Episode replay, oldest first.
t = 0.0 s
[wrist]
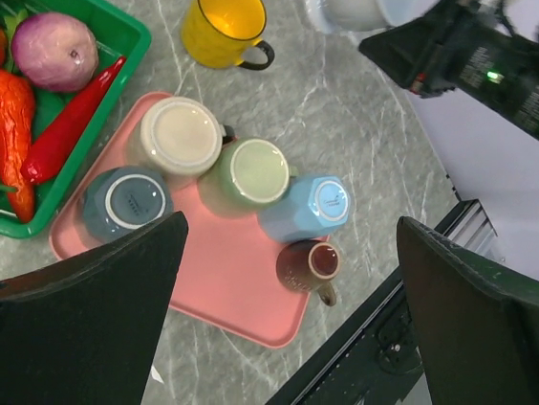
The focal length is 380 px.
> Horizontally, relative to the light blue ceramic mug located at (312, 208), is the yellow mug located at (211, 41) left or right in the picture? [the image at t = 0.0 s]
left
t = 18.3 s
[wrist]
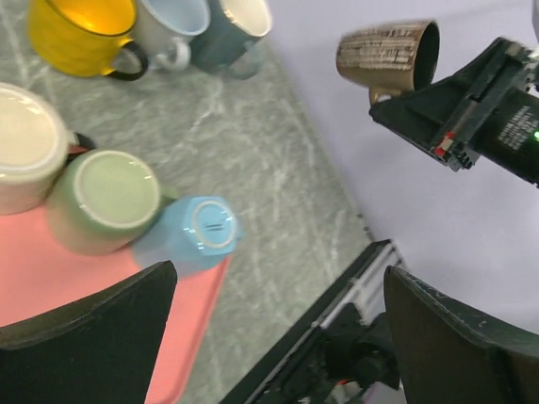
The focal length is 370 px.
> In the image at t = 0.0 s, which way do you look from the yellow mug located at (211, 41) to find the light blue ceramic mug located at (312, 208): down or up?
down
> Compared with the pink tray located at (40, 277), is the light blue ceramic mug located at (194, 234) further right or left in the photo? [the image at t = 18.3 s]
right
